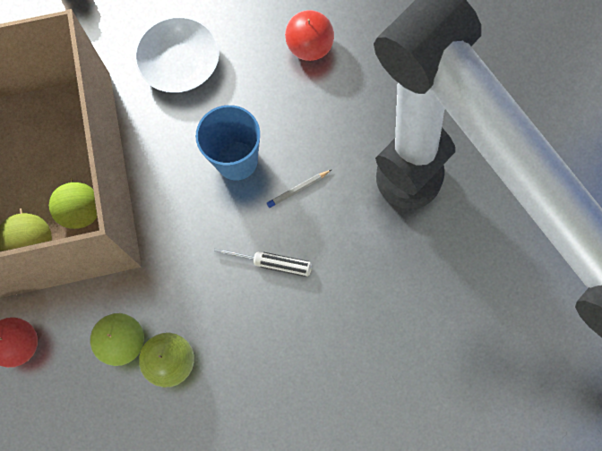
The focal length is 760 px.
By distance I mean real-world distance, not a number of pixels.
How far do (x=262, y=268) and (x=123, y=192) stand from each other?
0.21m

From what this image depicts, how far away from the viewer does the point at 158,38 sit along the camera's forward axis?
1118mm

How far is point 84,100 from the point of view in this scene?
0.92 metres

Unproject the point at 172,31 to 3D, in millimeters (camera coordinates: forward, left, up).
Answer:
(1120, 189, 285)

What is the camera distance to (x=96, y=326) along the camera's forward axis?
96.5 centimetres

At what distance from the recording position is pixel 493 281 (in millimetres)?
1011

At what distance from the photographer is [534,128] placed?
687 mm

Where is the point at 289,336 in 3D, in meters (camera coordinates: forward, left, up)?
(1.003, 0.015, -0.146)

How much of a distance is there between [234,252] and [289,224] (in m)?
0.09

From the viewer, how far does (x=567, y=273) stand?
101.0cm

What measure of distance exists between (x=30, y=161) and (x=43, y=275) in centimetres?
19.6

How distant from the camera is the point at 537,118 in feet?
3.52

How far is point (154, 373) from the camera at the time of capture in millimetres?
940

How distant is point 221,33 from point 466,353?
1.912 feet

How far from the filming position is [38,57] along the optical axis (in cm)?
103.6

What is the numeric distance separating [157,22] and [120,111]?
0.458ft

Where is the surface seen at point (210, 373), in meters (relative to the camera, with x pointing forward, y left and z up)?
(0.994, 0.119, -0.194)

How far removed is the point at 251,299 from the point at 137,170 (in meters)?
0.25
